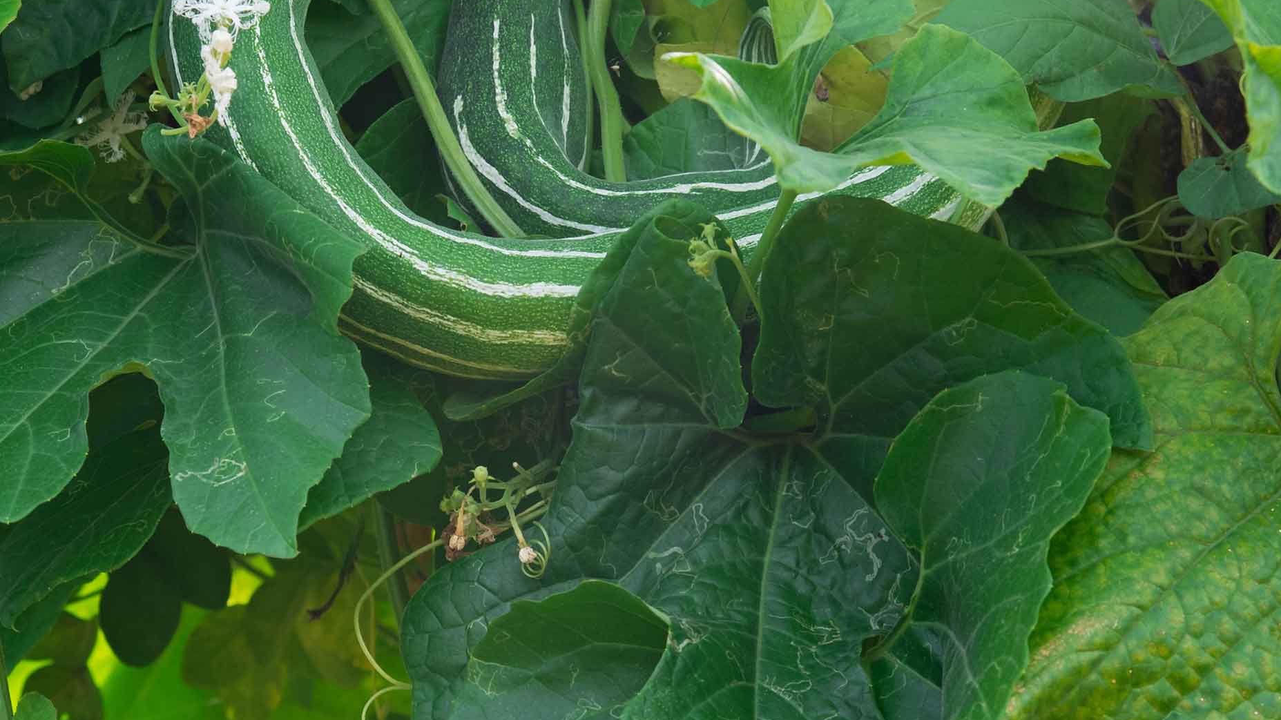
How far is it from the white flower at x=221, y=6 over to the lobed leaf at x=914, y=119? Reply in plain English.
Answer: I'd say 29.5 cm.
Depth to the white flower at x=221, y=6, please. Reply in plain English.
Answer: 83.2 cm.
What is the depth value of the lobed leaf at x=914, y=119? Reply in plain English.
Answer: Looks like 72.4 cm.
